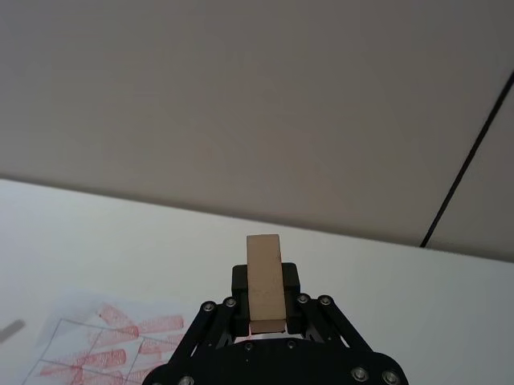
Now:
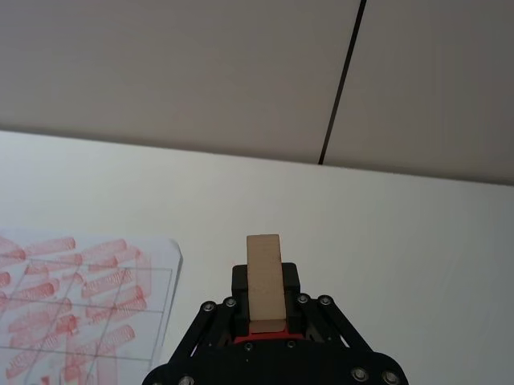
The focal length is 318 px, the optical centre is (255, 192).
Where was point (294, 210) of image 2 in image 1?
[411, 301]
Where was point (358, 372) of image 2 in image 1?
on the gripper
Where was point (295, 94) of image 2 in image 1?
[416, 178]
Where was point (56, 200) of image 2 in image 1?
[165, 271]
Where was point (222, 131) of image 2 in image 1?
[326, 207]
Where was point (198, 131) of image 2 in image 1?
[302, 205]
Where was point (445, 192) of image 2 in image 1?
out of view
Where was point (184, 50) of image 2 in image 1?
[304, 134]
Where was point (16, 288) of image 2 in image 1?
[131, 367]
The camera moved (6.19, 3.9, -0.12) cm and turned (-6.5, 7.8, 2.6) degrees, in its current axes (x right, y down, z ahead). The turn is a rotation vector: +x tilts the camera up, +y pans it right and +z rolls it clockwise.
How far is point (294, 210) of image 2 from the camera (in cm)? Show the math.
Same point in image 1: (411, 301)
Lens distortion: small
Without the rotation = (411, 301) rotated by (6.5, -7.8, -2.6) degrees = (360, 252)
Shift in x = 360 - 294 = 66 px
Pixels from centre = 360 - 255 = 105 px
Depth = (focal length · move right - pixels from centre · move ahead) / shift = (318 · 6.19 - 105 · (-0.12)) / 66 = (1968.42 - (-12.6)) / 66 = 1981.02 / 66 = 30.0 cm
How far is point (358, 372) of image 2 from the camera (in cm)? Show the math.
Same point in image 1: it moves with the camera, so can't triangulate
Depth ≈ 10.0 cm
